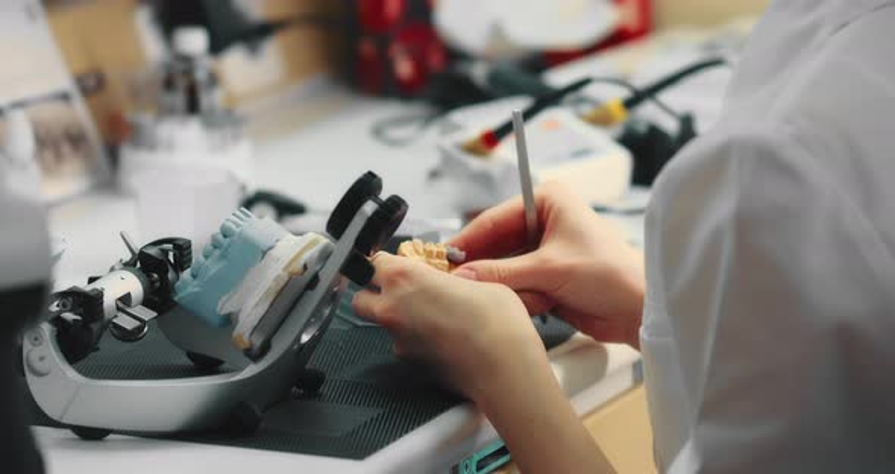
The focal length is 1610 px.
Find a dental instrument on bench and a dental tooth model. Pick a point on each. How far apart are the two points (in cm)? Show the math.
Dental instrument on bench: pixel (207, 319), depth ≈ 79.9 cm
Dental tooth model: pixel (246, 272), depth ≈ 78.3 cm
Gap across the image ≈ 3.2 cm
Depth gap = 79.9 - 78.3 = 1.6 cm
Total distance = √(gap across the image² + depth gap²) = √(3.2² + 1.6²) = 3.6 cm
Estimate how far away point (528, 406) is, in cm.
80.7
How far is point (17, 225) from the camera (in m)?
0.61
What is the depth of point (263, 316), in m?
0.78
